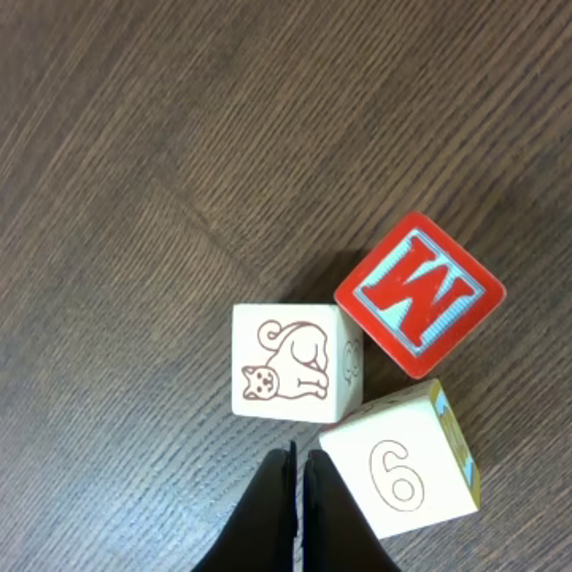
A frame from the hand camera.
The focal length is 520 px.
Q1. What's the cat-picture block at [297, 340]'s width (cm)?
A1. ~3.7 centimetres

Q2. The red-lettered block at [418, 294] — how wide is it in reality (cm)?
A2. ~3.0 centimetres

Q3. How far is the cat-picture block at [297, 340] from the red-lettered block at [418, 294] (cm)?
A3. ~3.3 centimetres

